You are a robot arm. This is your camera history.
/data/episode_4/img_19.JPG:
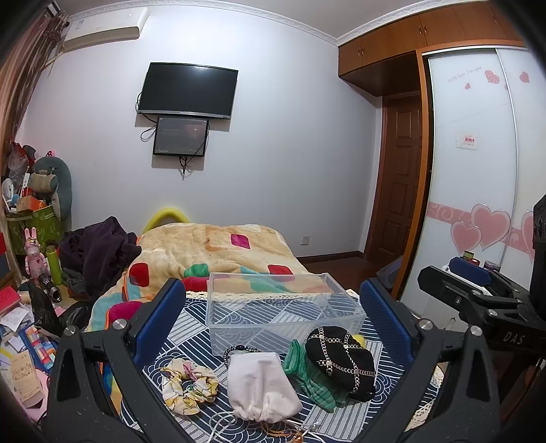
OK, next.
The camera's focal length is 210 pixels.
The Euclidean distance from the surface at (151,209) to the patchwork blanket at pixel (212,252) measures 0.959 m.
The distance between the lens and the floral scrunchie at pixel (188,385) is 0.192 m.
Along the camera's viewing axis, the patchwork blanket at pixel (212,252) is 0.769 m out.
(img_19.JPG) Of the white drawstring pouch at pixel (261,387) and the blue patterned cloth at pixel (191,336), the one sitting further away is the blue patterned cloth.
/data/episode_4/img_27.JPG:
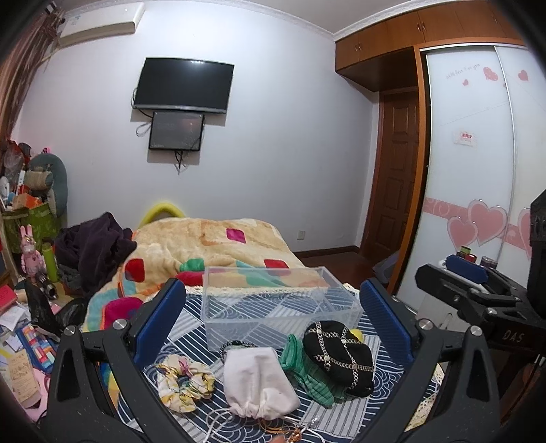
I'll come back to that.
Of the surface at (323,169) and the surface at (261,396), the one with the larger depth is the surface at (323,169).
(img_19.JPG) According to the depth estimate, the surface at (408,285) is 1.212 m from the camera.
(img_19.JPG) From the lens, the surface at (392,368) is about 0.237 m away.
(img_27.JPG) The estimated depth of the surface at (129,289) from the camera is 0.520 m.
